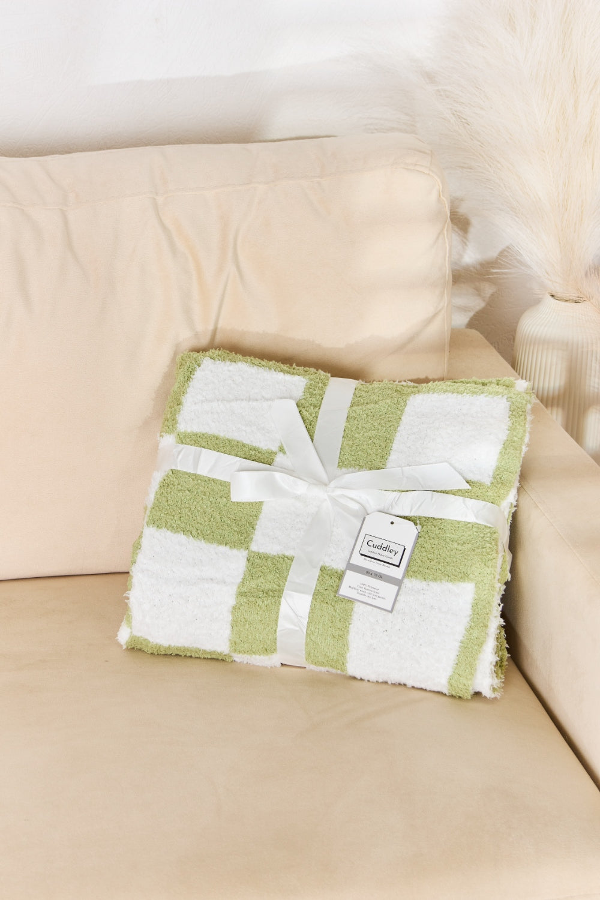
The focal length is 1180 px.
i need the depth for the white ribbon
(a) 91.7 inches (b) 47.5 inches
(b)
From where this photo was taken, how far away is the hang tag seen at (378, 561)?
(a) 472.4 inches (b) 217.6 inches (c) 100.2 inches (d) 46.2 inches
(d)
how far is it the white ribbon seen at (331, 494) to the folded blanket seen at (259, 541)
(a) 7.2 inches (b) 5.0 inches (c) 3.4 inches
(c)
The hang tag seen at (378, 561) from the point at (487, 435), distance?
(a) 13.7 inches (b) 6.6 inches
(b)
